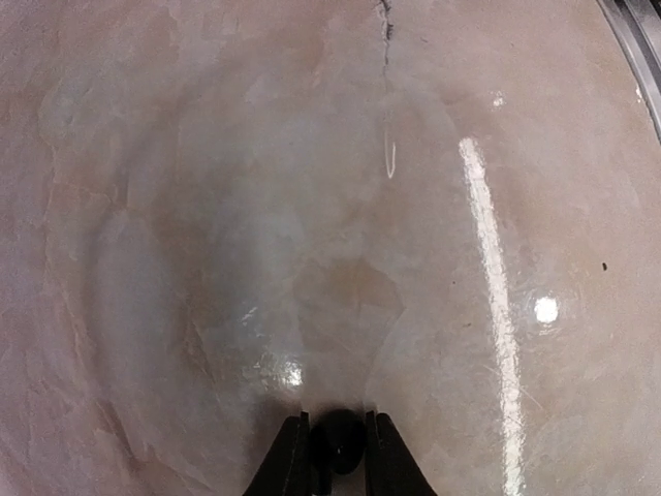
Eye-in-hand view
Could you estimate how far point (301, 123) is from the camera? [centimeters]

Point (301, 123) sits about 10.6 cm away.

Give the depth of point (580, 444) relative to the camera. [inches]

3.5 in.

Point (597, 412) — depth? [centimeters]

Its depth is about 8.9 cm.

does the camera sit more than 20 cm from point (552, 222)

No.

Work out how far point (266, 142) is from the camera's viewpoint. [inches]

About 4.2 in.

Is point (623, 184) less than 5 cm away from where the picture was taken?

No.

